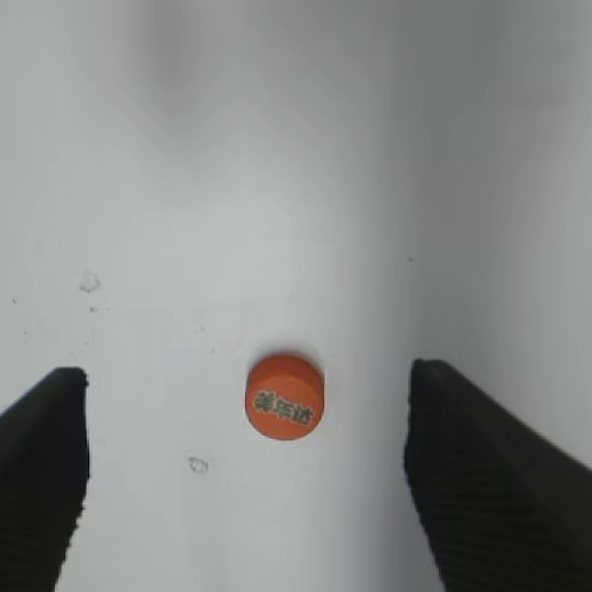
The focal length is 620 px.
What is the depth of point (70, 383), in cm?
10.8
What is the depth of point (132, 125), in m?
0.197
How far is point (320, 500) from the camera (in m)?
0.258
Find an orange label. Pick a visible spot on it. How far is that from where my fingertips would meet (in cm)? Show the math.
Where the fingertips would meet: at (249, 414), depth: about 12.1 cm
Orange label: at (285, 385), depth: about 22.2 cm
Ahead = object depth - fingertip depth = 22.2 - 12.1 = 10.1 cm
Right of the fingertips: about 1.2 cm
Down from the fingertips: about 1.1 cm
Straight-line distance = sqrt(ahead^2 + right^2 + down^2) = sqrt(10.1^2 + 1.2^2 + 1.1^2) = 10.2 cm
